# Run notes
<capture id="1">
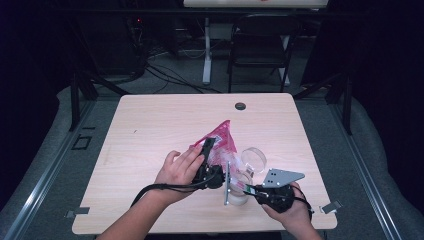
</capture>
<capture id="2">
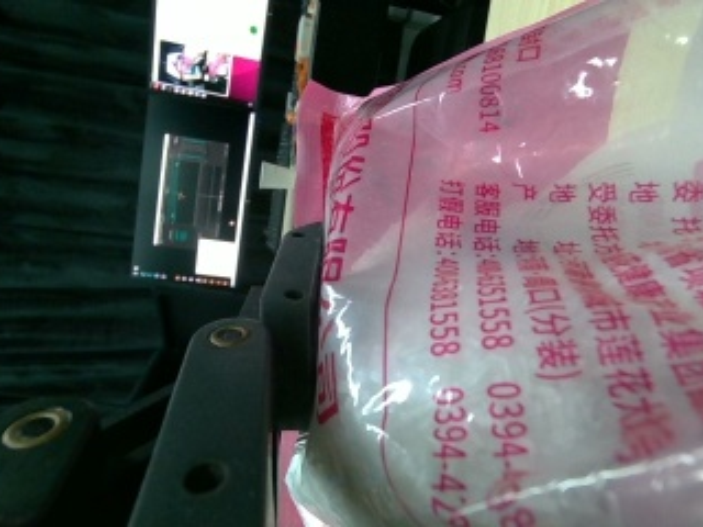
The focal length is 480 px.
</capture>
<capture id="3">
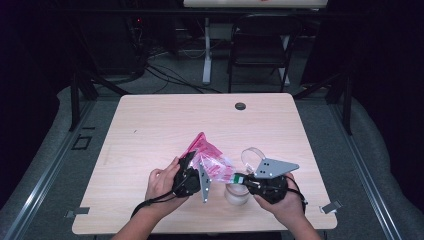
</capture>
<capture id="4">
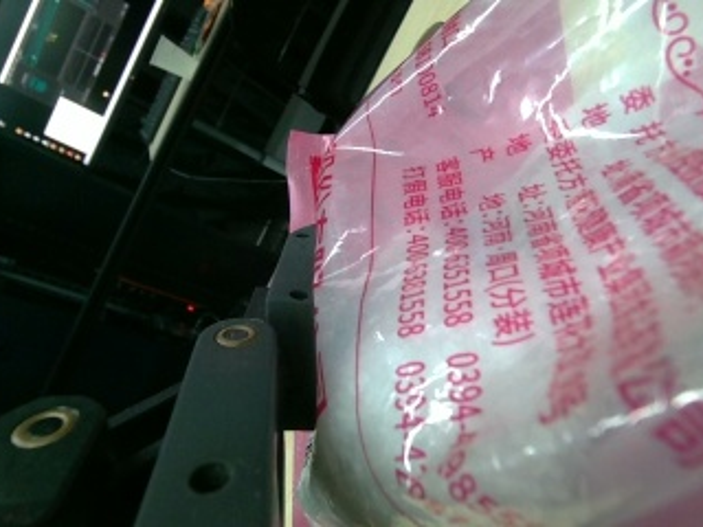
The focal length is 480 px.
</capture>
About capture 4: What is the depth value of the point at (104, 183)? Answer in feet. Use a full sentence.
In camera coordinates, the point at (104, 183) has a depth of 5.4ft.

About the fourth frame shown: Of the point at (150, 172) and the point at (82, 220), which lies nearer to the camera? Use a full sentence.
From the camera's viewpoint, the closer of the point at (150, 172) and the point at (82, 220) is the point at (150, 172).

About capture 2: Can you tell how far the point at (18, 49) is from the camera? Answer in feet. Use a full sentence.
Seen from the camera, the point at (18, 49) lies at a depth of 5.8ft.

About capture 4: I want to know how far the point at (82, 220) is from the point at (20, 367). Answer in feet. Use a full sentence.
The vector from the point at (82, 220) to the point at (20, 367) has a length of 1.9ft.

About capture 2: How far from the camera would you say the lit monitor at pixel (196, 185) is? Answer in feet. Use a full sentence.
Relative to the camera, the lit monitor at pixel (196, 185) sits at a depth of 5.5ft.

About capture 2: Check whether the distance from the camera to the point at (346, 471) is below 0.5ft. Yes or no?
yes

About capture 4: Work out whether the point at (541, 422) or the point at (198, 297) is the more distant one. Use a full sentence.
Of the point at (541, 422) and the point at (198, 297), the more distant from the viewpoint is the point at (198, 297).

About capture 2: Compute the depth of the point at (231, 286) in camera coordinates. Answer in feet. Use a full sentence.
The distance between the lens and the point at (231, 286) is 5.7ft.

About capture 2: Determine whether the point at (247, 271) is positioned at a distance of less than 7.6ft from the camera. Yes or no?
yes

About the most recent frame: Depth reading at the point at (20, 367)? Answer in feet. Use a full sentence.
The point at (20, 367) sits 4.4ft from the camera.

